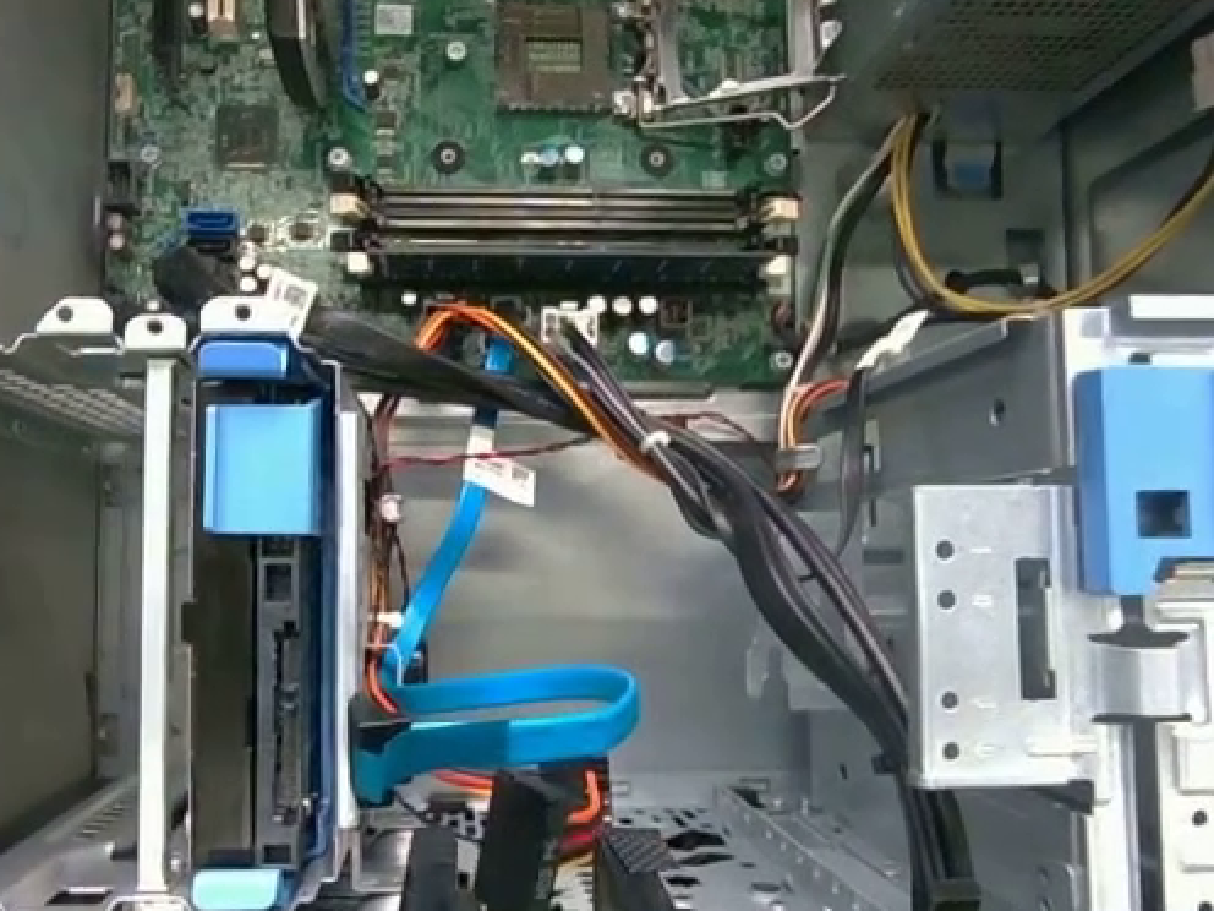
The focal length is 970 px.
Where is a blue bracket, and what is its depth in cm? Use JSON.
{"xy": [1168, 432], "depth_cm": 18.9}
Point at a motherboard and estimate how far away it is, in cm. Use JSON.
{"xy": [380, 96], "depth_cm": 34.6}
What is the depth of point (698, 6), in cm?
35.1
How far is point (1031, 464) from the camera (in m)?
0.211
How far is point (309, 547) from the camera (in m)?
0.203
